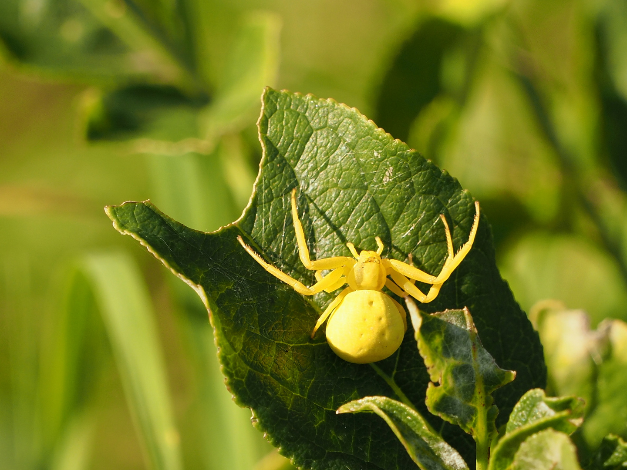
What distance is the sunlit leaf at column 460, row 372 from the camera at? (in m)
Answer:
0.069
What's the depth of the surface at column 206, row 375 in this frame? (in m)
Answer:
0.116
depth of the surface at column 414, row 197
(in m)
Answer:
0.076
